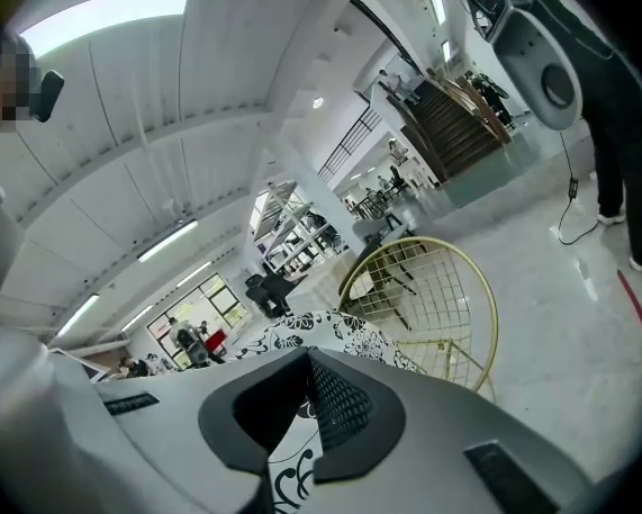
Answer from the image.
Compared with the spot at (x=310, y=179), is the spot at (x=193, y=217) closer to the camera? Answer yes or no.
no
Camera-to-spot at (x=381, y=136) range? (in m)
5.50 m
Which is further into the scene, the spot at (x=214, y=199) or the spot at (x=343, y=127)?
the spot at (x=343, y=127)
